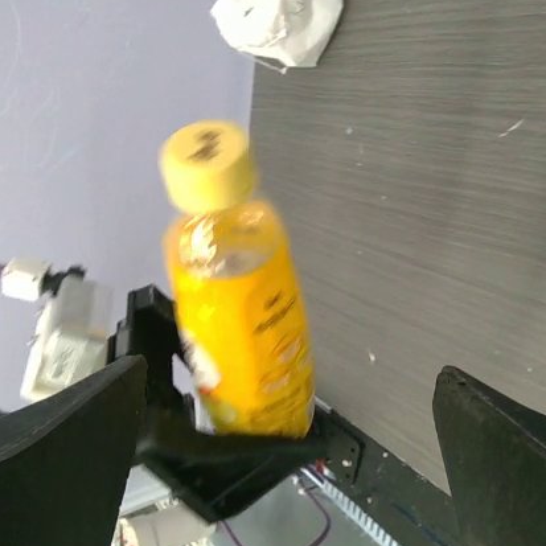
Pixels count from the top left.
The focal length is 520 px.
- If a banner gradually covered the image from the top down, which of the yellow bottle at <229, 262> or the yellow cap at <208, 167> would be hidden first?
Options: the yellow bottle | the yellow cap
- the yellow cap
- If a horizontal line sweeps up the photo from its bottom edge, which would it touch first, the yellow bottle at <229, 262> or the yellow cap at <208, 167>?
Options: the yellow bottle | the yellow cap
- the yellow bottle
